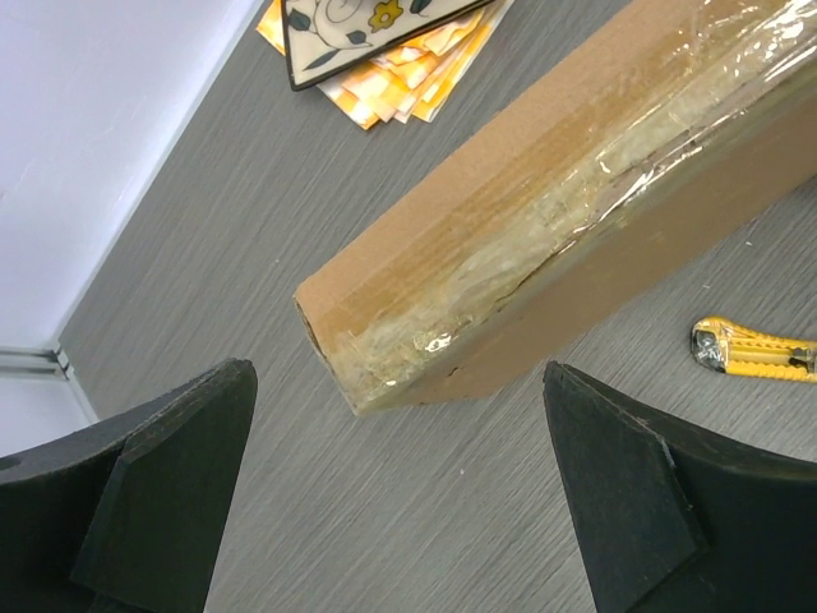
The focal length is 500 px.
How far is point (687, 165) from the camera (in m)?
0.161
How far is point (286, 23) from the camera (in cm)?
47.7
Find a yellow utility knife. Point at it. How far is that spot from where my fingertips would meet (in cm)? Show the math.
Where the fingertips would meet: pixel (398, 370), depth ≈ 14.9 cm
Yellow utility knife: pixel (728, 348), depth ≈ 29.1 cm
Ahead = object depth − fingertip depth = 29.1 − 14.9 = 14.2 cm
Right of the fingertips ≈ 19.0 cm
Down from the fingertips ≈ 0.4 cm
Total distance = √(ahead² + right² + down²) = √(14.2² + 19.0² + 0.4²) = 23.7 cm
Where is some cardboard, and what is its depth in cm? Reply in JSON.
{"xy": [659, 137], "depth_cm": 15.9}
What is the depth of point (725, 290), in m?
0.304
